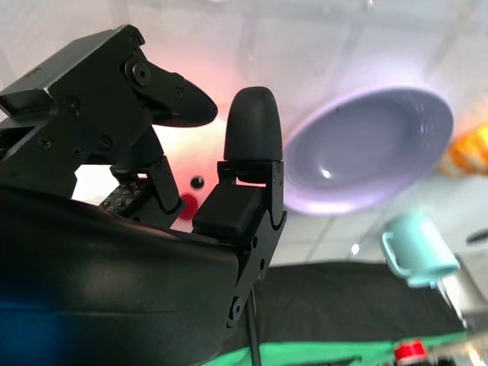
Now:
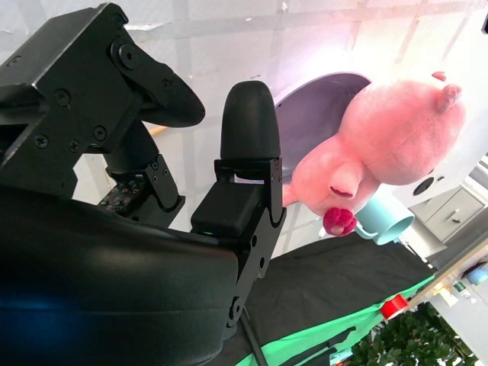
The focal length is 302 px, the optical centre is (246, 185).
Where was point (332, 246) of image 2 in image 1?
[361, 270]
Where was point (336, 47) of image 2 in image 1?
[418, 59]
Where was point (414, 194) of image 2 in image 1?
[468, 241]
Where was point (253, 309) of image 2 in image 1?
[262, 307]
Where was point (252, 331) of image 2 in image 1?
[255, 327]
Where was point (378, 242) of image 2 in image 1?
[410, 281]
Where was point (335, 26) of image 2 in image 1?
[424, 35]
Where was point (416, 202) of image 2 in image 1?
[466, 250]
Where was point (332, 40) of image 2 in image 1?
[415, 50]
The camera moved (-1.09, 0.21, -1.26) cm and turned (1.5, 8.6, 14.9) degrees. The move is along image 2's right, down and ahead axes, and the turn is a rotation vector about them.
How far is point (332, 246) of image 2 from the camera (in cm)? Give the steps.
In image 1: (361, 270)
Lens distortion: small
With the camera's turn undone = (361, 270) rotated by (-1.5, -8.6, -14.9) degrees = (330, 249)
Parallax in y = 249 − 246 = 3 px, too small to triangulate
Depth ≈ 104.8 cm
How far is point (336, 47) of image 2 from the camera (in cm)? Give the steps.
In image 1: (418, 59)
Lens distortion: small
With the camera's turn undone = (418, 59) rotated by (-1.5, -8.6, -14.9) degrees = (328, 44)
Parallax in x = 328 − 336 = -8 px, too small to triangulate
Depth ≈ 30.5 cm
